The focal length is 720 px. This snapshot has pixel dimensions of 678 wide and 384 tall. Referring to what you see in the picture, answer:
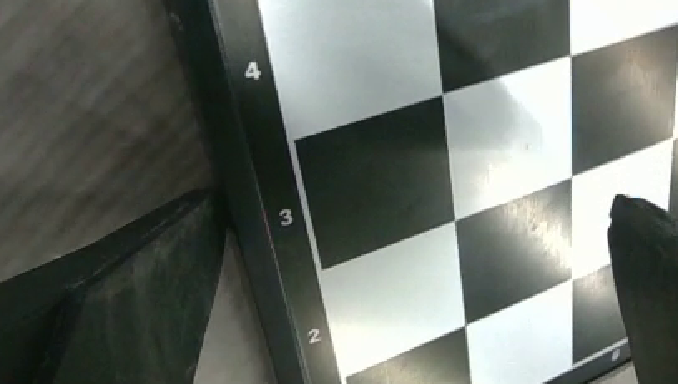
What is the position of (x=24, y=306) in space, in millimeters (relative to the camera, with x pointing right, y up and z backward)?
(-37, -13, -92)

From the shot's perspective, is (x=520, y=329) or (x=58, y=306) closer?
(x=58, y=306)

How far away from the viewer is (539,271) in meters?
0.193

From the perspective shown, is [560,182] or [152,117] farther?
[560,182]

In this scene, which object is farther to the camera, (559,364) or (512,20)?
(559,364)

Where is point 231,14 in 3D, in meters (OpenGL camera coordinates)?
(-0.019, 0.032, -0.131)

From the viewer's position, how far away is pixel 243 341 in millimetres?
178

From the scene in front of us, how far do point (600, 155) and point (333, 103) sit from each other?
78 mm

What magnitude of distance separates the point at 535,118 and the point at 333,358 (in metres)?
0.076

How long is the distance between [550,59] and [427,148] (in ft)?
0.117

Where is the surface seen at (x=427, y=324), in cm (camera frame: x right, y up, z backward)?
(2.3, -3.4, -18.7)

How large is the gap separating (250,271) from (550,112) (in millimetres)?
79

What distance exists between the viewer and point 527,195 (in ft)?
0.583

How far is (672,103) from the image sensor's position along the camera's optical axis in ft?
0.595

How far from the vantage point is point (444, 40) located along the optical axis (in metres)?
0.148

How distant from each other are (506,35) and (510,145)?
0.028m

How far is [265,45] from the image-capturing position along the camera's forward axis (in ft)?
0.446

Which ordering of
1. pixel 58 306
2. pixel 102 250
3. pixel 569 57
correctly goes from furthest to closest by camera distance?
pixel 569 57
pixel 102 250
pixel 58 306

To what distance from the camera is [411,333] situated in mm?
186

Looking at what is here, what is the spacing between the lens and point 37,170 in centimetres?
14.1

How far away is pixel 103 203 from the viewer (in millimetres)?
149

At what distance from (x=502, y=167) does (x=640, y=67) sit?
0.044 meters

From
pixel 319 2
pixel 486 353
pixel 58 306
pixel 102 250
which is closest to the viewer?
pixel 58 306
